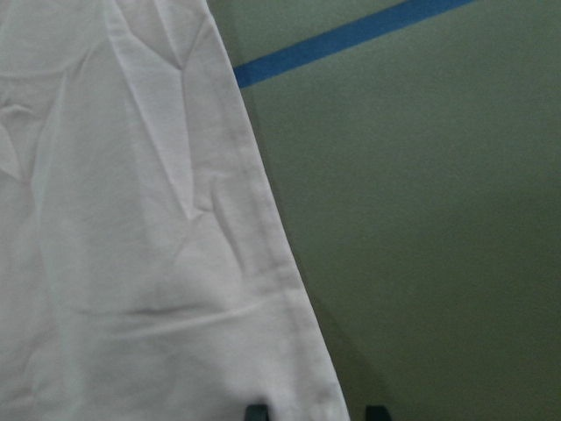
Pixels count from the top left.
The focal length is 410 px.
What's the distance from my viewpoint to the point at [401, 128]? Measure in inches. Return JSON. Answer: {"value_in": 6.3}
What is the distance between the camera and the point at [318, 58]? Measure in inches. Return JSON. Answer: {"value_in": 6.7}
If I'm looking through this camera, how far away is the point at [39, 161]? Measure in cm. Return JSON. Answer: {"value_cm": 18.9}
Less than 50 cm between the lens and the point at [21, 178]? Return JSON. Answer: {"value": true}
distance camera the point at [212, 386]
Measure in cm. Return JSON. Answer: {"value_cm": 16.3}
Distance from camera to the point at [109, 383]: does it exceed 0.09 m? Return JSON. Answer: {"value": true}
